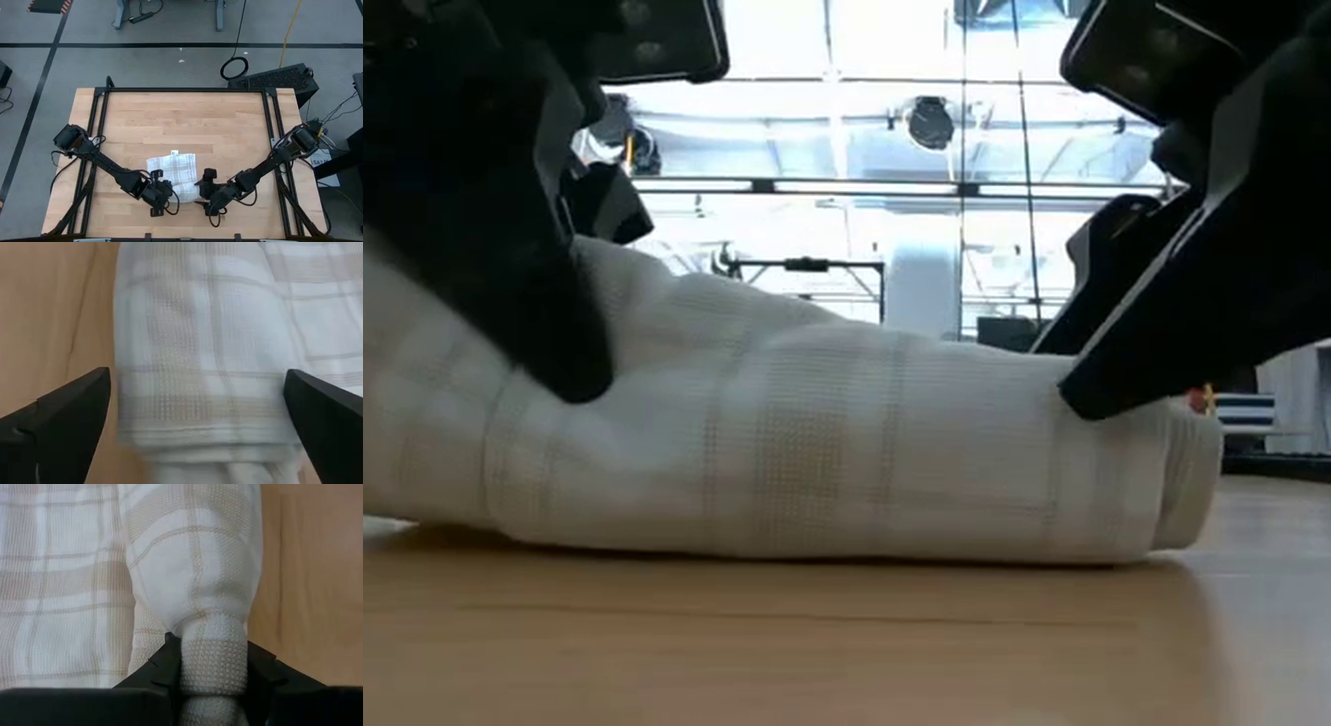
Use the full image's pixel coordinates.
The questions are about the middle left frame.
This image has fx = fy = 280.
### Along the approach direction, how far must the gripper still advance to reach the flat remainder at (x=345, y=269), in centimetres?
~8.8cm

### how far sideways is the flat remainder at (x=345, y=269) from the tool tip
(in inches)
right by 4.0in

